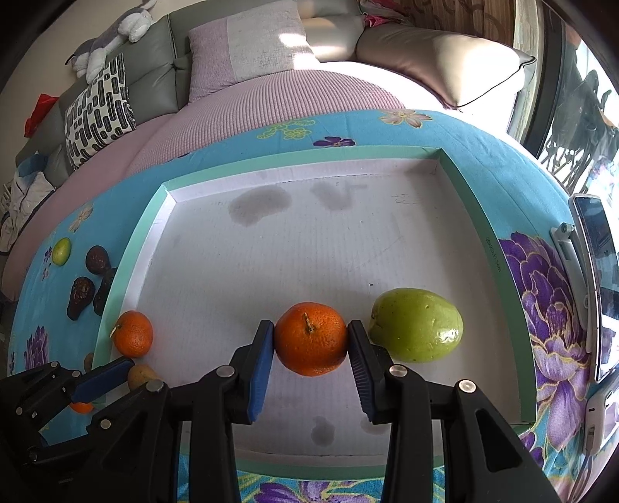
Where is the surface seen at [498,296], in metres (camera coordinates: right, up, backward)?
(0.126, -0.020, -0.119)

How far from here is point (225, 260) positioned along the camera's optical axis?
0.590 ft

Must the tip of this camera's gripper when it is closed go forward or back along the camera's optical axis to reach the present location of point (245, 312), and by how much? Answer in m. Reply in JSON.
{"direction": "forward", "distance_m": 0.025}

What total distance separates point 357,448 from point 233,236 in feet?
0.590

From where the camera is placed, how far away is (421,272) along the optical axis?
0.490 feet

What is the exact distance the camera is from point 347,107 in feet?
1.101

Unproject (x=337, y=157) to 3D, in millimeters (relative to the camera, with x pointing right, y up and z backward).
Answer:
(26, 98, -198)

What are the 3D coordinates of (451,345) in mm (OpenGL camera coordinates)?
(71, -39, -97)

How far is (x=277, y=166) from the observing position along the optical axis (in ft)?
0.682

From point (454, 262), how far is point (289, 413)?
0.149 m

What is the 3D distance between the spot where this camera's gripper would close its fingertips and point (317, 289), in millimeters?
34

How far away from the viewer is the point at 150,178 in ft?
0.967

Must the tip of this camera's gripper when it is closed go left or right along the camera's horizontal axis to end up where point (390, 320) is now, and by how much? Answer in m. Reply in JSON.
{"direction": "right", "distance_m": 0.037}

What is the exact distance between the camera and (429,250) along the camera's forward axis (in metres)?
0.157

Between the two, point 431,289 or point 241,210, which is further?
point 241,210

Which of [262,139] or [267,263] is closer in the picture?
[267,263]

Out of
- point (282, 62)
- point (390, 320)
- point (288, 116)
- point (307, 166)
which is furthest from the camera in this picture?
point (282, 62)

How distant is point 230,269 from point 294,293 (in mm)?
56

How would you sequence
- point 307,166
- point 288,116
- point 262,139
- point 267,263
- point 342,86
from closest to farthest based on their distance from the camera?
1. point 267,263
2. point 307,166
3. point 262,139
4. point 288,116
5. point 342,86

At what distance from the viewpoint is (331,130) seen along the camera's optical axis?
0.269 m

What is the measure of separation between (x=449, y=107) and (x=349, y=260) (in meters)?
0.436

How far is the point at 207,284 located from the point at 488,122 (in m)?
0.481

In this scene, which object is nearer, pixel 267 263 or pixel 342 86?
pixel 267 263

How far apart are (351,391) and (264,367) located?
5.8 centimetres

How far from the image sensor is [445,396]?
0.066 meters

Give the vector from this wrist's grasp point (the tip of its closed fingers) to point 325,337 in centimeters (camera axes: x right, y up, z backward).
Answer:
(0.7, 0.4, 2.3)

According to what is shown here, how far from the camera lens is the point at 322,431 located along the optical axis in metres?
0.109
